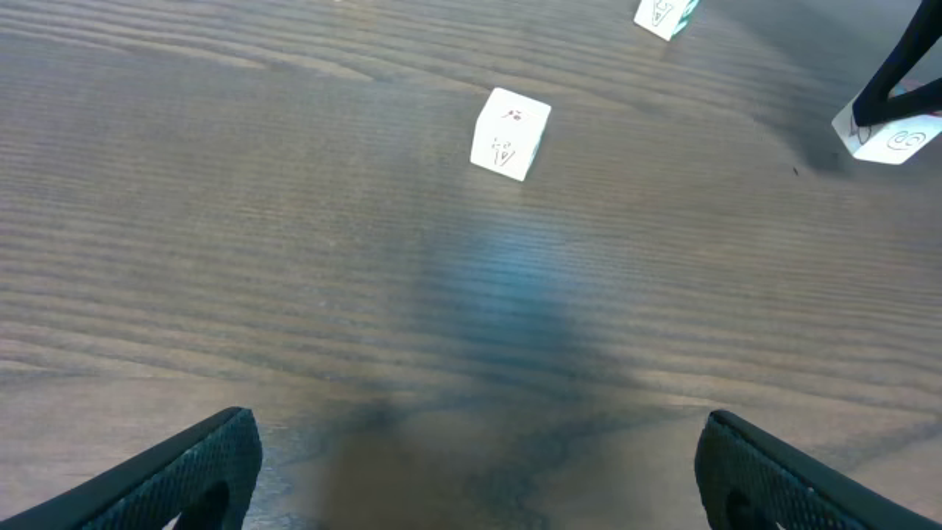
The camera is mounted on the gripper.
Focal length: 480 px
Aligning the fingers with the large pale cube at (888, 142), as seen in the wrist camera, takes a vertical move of 23 mm up.
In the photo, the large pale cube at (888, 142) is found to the right of the gripper.
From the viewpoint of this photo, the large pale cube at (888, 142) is 238 mm away.
